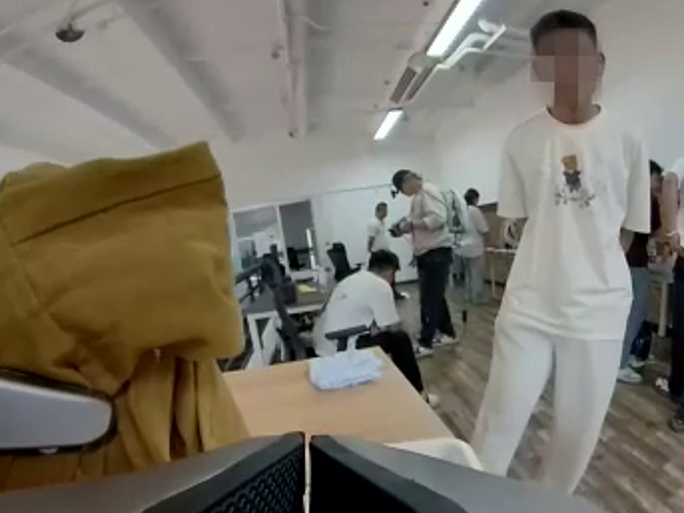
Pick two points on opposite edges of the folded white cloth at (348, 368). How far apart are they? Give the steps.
True size ≈ 22.2 cm
Edges: (309, 376), (379, 362)
Size in pixels = √((379 - 309)² + (376 - 362)²) = 71 px
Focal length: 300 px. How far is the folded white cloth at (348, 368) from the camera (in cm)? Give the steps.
Depth = focal length · true size / size in pixels = 300 · 22.2 / 71 = 93.8 cm
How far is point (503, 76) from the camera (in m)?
3.09
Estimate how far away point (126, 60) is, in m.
2.53
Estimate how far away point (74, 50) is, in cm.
207.9
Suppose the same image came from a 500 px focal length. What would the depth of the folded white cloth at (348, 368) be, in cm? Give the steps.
Depth = focal length · true size / size in pixels = 500 · 22.2 / 71 = 156.3 cm
